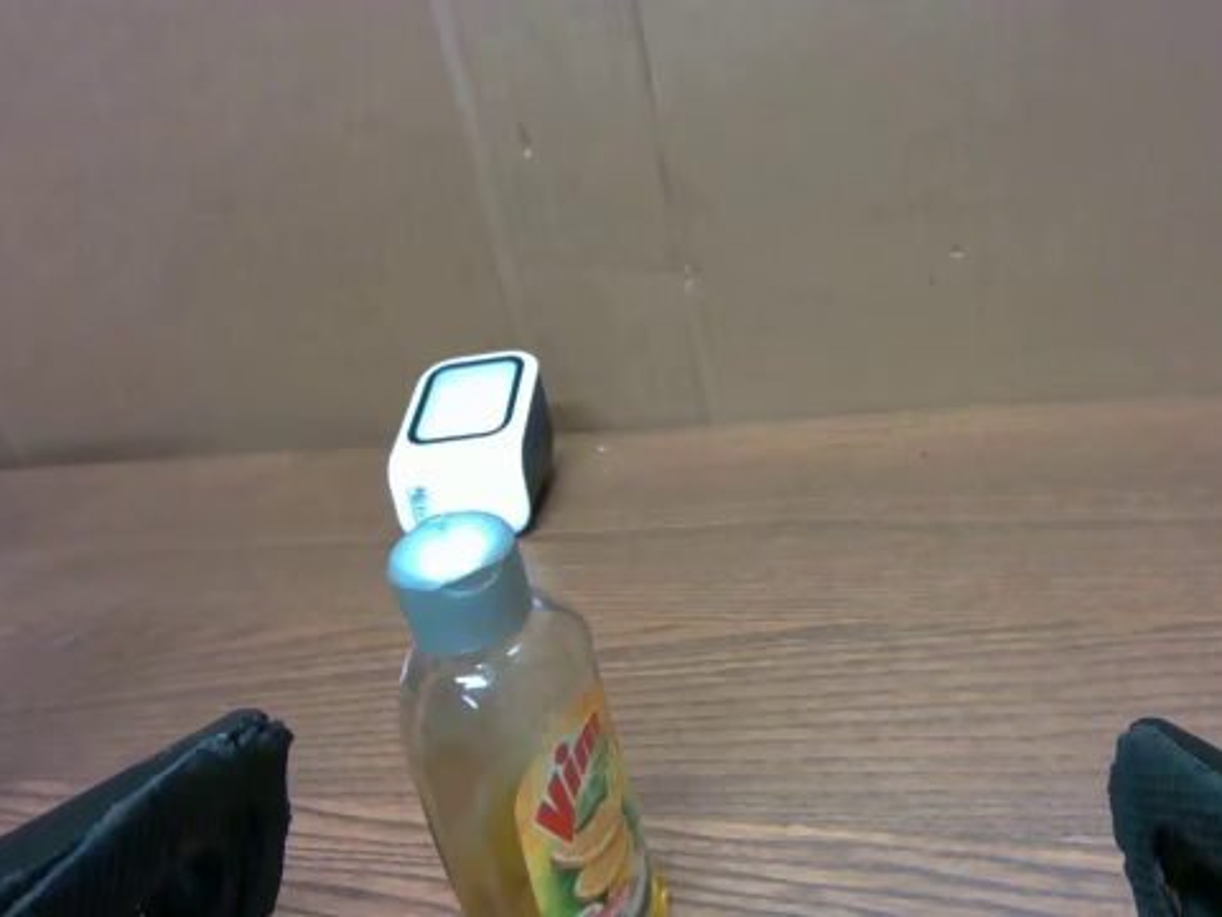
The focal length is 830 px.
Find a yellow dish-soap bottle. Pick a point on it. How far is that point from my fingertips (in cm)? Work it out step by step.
Where the fingertips would meet: at (716, 758), depth ≈ 9.5 cm
Yellow dish-soap bottle: at (507, 722), depth ≈ 21.2 cm
Ahead = object depth - fingertip depth = 21.2 - 9.5 = 11.7 cm
Right of the fingertips ≈ -5.4 cm
Down from the fingertips ≈ 3.4 cm
Distance = √(ahead² + right² + down²) = √(11.7² + (-5.4)² + 3.4²) = 13.3 cm
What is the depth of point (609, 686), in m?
0.392
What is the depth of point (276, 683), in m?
0.436
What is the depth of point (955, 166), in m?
0.541
